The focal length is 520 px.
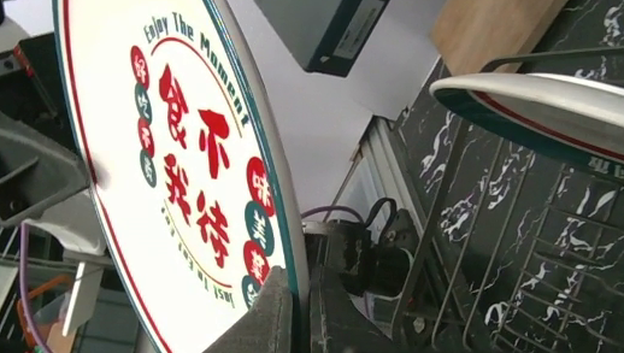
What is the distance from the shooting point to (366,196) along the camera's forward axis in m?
0.846

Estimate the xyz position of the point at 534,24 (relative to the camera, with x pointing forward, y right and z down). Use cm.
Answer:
(53.6, 22.6, -15.4)

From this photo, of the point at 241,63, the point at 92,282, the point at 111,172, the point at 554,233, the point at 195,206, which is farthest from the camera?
the point at 92,282

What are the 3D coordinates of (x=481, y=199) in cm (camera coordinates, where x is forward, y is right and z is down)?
(55.8, 18.1, 2.5)

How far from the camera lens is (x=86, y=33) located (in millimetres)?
212

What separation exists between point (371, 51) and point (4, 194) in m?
0.605

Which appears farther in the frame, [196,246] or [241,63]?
[196,246]

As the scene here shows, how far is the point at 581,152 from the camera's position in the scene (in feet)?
1.227

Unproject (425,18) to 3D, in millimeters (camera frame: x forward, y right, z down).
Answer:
(764, 164, -227)

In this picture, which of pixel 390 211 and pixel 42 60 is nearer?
pixel 42 60

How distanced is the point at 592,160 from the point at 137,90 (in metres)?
0.322

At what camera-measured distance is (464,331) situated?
520 mm

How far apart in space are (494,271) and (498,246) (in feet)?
0.083

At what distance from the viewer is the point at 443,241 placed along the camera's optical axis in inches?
24.04

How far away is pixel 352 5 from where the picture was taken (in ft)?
1.237

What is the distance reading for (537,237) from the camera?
0.467m

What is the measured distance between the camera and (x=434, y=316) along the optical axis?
579mm

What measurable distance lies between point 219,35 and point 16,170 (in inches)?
8.38

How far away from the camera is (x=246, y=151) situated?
0.146 meters

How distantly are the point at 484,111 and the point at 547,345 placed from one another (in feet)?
0.691

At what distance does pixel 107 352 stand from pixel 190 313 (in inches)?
99.72

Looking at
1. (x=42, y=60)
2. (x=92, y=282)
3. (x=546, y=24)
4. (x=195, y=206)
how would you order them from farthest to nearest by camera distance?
1. (x=92, y=282)
2. (x=546, y=24)
3. (x=42, y=60)
4. (x=195, y=206)

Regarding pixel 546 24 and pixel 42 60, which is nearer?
pixel 42 60
